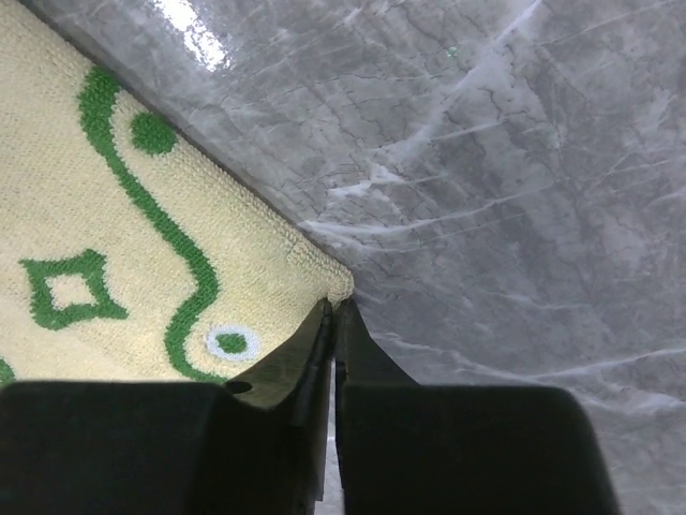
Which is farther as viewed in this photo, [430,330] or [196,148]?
[430,330]

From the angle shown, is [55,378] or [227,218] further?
[55,378]

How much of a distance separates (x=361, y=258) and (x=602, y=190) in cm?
7.4

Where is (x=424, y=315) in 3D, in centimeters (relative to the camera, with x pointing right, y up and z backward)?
(2.6, -2.1, -15.0)

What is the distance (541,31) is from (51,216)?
152 mm

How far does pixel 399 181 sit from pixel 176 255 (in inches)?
3.02

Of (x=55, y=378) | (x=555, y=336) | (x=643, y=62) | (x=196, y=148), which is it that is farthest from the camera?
(x=55, y=378)

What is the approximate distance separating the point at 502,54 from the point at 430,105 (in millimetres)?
21

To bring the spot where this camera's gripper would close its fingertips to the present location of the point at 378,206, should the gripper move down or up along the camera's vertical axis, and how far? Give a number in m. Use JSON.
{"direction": "up", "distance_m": 0.033}

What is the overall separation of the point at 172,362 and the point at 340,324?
87mm

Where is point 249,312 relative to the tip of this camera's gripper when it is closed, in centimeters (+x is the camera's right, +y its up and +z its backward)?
(-3.1, -0.2, -0.1)

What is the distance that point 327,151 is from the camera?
122 mm

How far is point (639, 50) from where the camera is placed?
0.332 feet

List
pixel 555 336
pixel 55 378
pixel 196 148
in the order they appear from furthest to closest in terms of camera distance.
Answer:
1. pixel 55 378
2. pixel 555 336
3. pixel 196 148

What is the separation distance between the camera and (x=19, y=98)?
117 millimetres

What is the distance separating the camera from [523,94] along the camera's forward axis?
10.9 centimetres

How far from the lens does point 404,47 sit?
106mm

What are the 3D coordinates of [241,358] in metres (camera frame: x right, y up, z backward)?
(-0.042, -0.040, -0.162)

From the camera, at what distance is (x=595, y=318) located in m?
0.144

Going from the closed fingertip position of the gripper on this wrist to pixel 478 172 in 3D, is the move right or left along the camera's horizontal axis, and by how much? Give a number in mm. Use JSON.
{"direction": "right", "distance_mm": 42}

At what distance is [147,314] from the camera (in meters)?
0.153

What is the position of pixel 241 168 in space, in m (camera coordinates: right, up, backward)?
(-0.033, 0.026, -0.127)

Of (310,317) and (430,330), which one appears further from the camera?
(430,330)

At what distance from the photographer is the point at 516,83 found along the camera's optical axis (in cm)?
10.7

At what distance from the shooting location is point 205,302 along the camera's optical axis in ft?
0.488

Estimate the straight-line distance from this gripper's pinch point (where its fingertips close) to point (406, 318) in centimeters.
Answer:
2.6

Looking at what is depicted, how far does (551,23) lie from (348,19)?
4.9 centimetres
